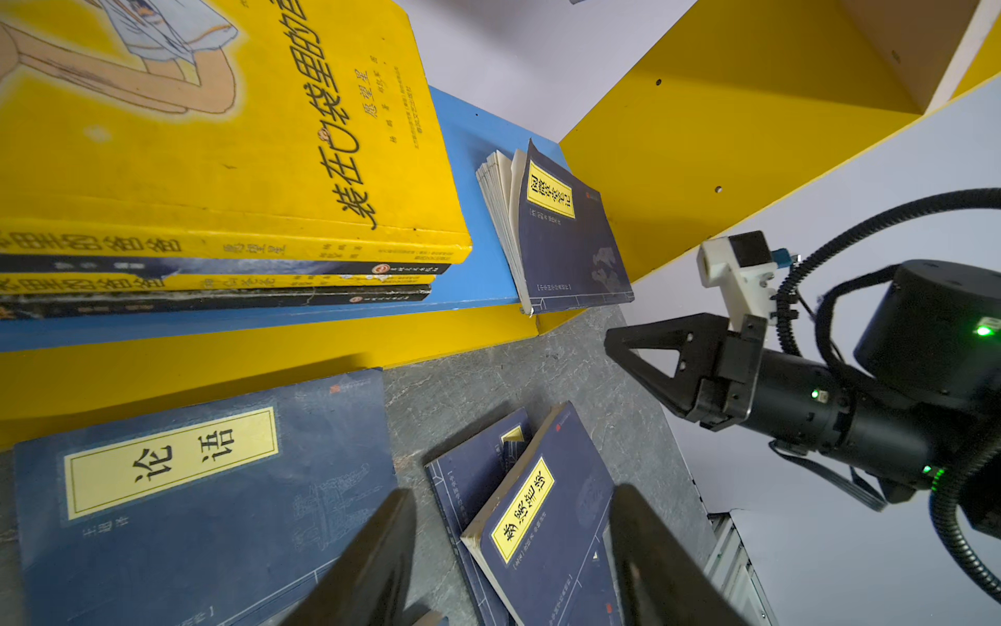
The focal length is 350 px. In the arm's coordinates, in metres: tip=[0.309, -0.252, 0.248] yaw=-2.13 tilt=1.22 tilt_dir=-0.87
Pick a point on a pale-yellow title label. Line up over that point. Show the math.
Pale-yellow title label: at (120, 472)
Going straight down, the gripper lands at: (290, 554)
Error right in the picture: about -0.100 m
Error up in the picture: about 0.031 m
Picture right, in the arm's axes = (cos(yaw), sin(yaw)) = (cos(-2.13), sin(-2.13)) = (-0.531, -0.848)
Picture up, in the arm's axes = (-sin(yaw), cos(yaw)) = (0.848, -0.531)
Move = error right * picture right + error up * picture up = -0.100 * (-0.531, -0.848) + 0.031 * (0.848, -0.531) = (0.079, 0.068) m
Target = tip + move = (0.309, -0.252) + (0.079, 0.068) = (0.388, -0.184) m
Length of the move = sqrt(0.079^2 + 0.068^2) = 0.104 m
Already lined up (within 0.02 m)? 0.104 >= 0.02, so no
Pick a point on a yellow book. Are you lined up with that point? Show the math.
Yellow book: at (210, 129)
Going straight down, the gripper lands at: (290, 554)
Error right in the picture: about -0.106 m
Error up in the picture: about 0.101 m
Picture right, in the arm's axes = (cos(yaw), sin(yaw)) = (cos(-2.13), sin(-2.13)) = (-0.531, -0.848)
Picture up, in the arm's axes = (-sin(yaw), cos(yaw)) = (0.848, -0.531)
Move = error right * picture right + error up * picture up = -0.106 * (-0.531, -0.848) + 0.101 * (0.848, -0.531) = (0.142, 0.036) m
Target = tip + move = (0.309, -0.252) + (0.142, 0.036) = (0.451, -0.216) m
Length of the move = sqrt(0.142^2 + 0.036^2) = 0.146 m
Lined up (within 0.02 m)? 0.146 >= 0.02, so no
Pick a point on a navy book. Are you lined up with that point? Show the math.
Navy book: at (189, 516)
Going straight down, the gripper lands at: (290, 554)
Error right in the picture: about -0.061 m
Error up in the picture: about 0.015 m
Picture right, in the arm's axes = (cos(yaw), sin(yaw)) = (cos(-2.13), sin(-2.13)) = (-0.531, -0.848)
Picture up, in the arm's axes = (-sin(yaw), cos(yaw)) = (0.848, -0.531)
Move = error right * picture right + error up * picture up = -0.061 * (-0.531, -0.848) + 0.015 * (0.848, -0.531) = (0.045, 0.044) m
Target = tip + move = (0.309, -0.252) + (0.045, 0.044) = (0.354, -0.208) m
Length of the move = sqrt(0.045^2 + 0.044^2) = 0.063 m
Lined up (within 0.02 m)? 0.063 >= 0.02, so no
